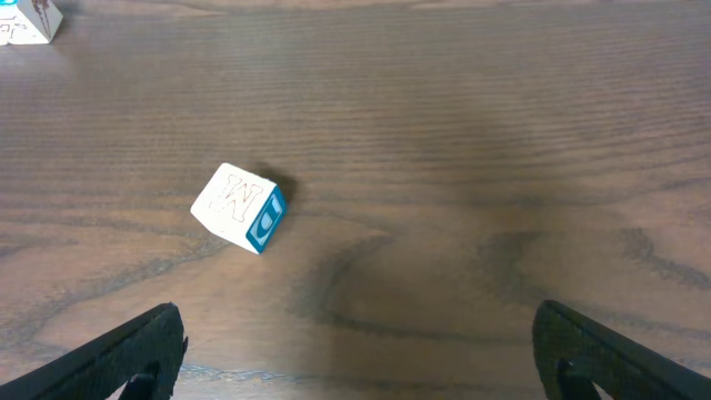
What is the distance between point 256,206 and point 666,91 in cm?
25.7

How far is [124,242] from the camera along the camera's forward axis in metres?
0.188

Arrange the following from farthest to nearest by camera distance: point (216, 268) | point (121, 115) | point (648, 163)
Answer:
1. point (121, 115)
2. point (648, 163)
3. point (216, 268)

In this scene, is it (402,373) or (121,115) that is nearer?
(402,373)

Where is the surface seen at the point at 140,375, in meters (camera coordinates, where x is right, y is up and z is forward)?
(-0.050, -0.042, 0.084)

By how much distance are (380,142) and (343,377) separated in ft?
0.411

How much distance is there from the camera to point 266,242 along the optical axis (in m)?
0.184

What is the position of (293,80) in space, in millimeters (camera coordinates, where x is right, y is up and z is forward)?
(-38, 77, 234)

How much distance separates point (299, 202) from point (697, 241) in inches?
8.07

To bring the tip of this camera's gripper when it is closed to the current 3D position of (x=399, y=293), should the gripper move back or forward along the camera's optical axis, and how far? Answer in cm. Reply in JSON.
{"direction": "forward", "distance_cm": 7.9}

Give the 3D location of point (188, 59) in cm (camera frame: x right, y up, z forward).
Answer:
(-11.2, 9.5, 24.5)

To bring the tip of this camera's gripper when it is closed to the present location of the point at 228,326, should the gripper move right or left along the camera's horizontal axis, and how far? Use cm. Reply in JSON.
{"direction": "left", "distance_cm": 5.8}

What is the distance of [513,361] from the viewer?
15.9 centimetres

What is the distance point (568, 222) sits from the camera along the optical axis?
0.187m

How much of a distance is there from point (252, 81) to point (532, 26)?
19.8 cm

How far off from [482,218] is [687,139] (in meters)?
0.135

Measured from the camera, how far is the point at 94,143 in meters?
0.215

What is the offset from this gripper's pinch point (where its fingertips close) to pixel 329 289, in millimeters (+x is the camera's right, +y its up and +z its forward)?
(-11, -9, 80)

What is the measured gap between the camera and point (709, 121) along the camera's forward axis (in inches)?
8.39

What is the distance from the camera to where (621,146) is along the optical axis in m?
0.207

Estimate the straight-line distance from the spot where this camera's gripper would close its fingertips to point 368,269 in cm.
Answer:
8.5

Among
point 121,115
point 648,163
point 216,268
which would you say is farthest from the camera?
point 121,115

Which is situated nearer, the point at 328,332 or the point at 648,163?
the point at 328,332

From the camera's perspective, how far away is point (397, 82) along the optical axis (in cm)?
23.1

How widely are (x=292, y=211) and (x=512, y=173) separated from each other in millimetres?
123

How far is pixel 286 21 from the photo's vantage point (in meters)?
0.259

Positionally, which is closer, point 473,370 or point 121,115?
point 473,370
